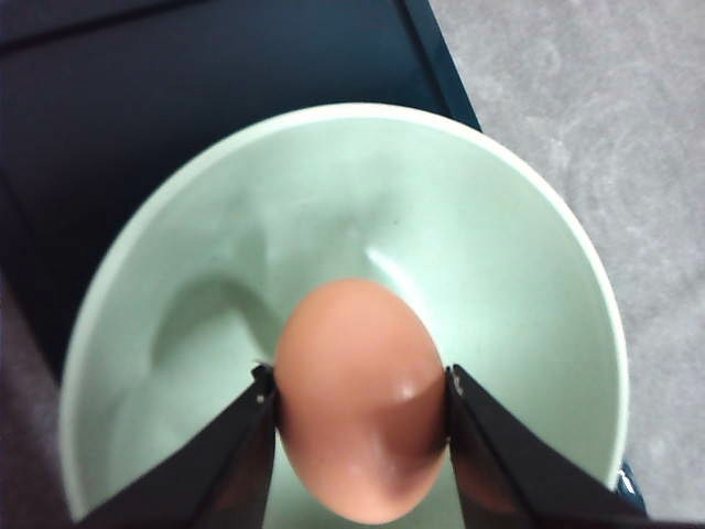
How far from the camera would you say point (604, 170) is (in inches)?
8.47

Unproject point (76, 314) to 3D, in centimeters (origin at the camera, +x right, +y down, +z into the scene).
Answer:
(-8.3, 1.5, 14.5)

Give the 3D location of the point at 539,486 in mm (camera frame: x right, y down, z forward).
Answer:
(26, 34, 76)

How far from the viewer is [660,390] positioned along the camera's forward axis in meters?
0.217

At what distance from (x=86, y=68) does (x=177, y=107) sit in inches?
1.09

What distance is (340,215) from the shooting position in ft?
0.505

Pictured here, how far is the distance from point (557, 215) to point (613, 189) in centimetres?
10.3

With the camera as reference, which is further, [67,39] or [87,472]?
[67,39]

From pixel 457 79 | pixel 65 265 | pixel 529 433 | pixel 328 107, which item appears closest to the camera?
pixel 529 433

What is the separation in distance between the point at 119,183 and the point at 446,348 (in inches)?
4.57

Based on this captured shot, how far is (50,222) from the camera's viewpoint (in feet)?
0.477

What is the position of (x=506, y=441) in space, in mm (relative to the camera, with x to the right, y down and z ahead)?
(25, 32, 89)

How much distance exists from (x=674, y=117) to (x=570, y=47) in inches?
2.43

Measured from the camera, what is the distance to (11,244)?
0.463 feet

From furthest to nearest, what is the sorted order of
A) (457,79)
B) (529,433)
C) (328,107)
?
(457,79) → (328,107) → (529,433)

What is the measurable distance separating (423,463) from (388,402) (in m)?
0.017

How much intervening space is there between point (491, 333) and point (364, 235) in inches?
2.01

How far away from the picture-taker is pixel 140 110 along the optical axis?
0.156 m

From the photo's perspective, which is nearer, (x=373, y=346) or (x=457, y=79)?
(x=373, y=346)

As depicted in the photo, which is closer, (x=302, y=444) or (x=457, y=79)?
(x=302, y=444)

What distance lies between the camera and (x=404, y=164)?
136mm

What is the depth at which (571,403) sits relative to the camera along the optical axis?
0.447ft

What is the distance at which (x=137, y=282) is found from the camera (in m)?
0.112
